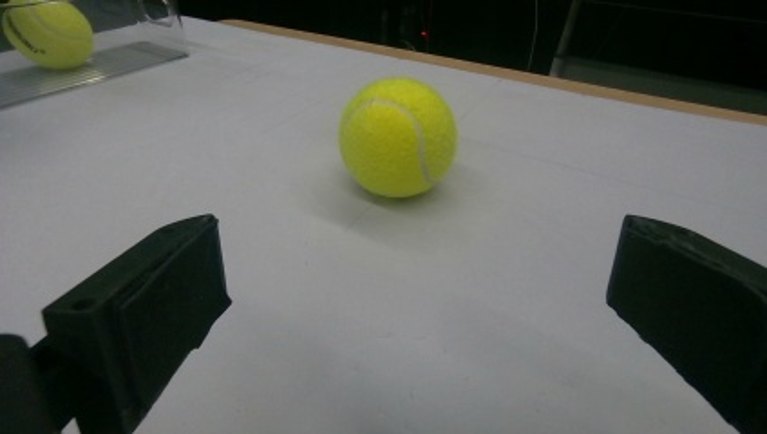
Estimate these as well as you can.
Say the depth of the white table at pixel (505, 299).

17.8 cm

is the loose tennis ball at pixel (398, 136) over 2.6 cm wide
Write 1 for yes and 0 for no.

1

The white table at pixel (505, 299) and the loose tennis ball at pixel (398, 136): distance?

9.2 cm

Could you estimate how far the loose tennis ball at pixel (398, 136) is from the camera?

19.5 cm

